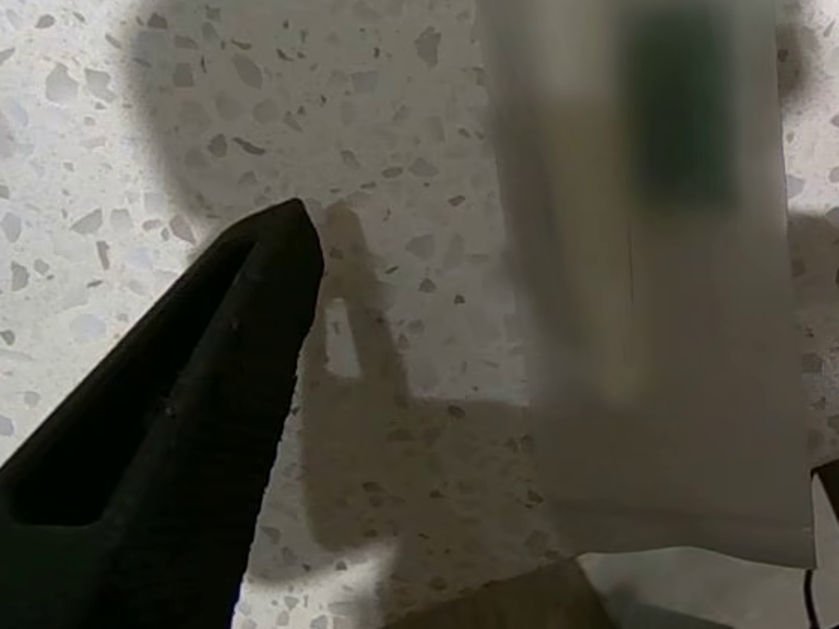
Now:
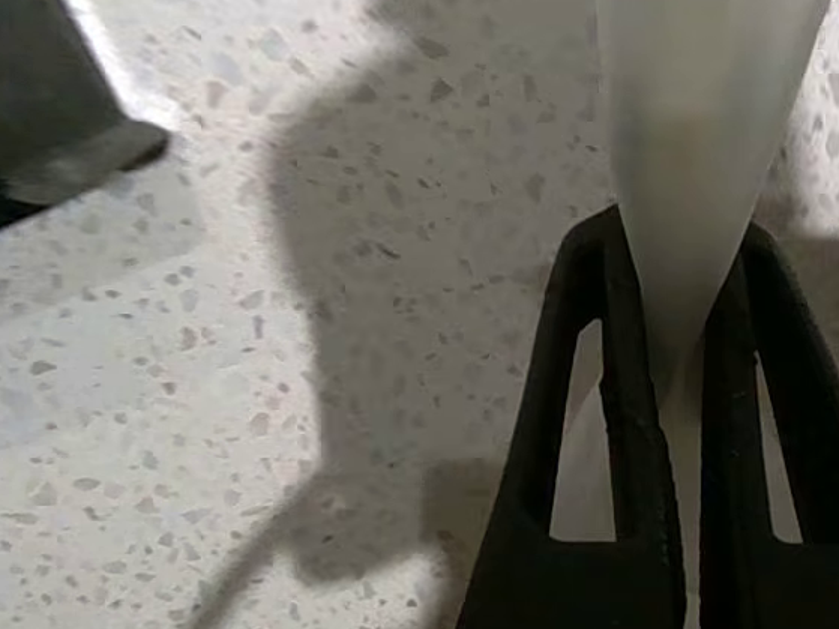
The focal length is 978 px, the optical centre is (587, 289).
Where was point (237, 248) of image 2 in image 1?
[59, 157]
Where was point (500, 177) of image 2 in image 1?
[381, 38]
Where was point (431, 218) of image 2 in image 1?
[298, 99]
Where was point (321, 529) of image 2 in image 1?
hidden
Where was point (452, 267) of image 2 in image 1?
[334, 162]
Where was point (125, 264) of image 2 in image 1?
out of view
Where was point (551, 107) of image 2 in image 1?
out of view
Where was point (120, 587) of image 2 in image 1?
out of view
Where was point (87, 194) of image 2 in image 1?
out of view
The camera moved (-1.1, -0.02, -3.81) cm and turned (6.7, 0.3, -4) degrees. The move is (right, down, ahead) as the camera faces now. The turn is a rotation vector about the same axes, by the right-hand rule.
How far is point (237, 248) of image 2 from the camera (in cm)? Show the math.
Same point in image 1: (59, 157)
Lens distortion: small
Without the rotation = (59, 157) rotated by (-6.7, -0.3, 4) degrees = (65, 236)
Disparity in x = 65 - 237 = -172 px
Pixels from centre = 65 - 587 = -522 px
Depth = (focal length × move right - pixels from centre × move ahead) / disparity = (978 × (-1.1) - (-522) × (-3.81)) / (-172) = (-1075.8 - 1988.82) / (-172) = -3064.62 / (-172) = 17.8 cm
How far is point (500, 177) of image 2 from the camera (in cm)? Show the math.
Same point in image 1: (381, 38)
Lens distortion: small
Without the rotation = (381, 38) rotated by (-6.7, -0.3, 4) degrees = (394, 143)
Disparity in x = 394 - 500 = -106 px
Pixels from centre = 394 - 587 = -193 px
Depth = (focal length × move right - pixels from centre × move ahead) / disparity = (978 × (-1.1) - (-193) × (-3.81)) / (-106) = (-1075.8 - 735.33) / (-106) = -1811.13 / (-106) = 17.1 cm
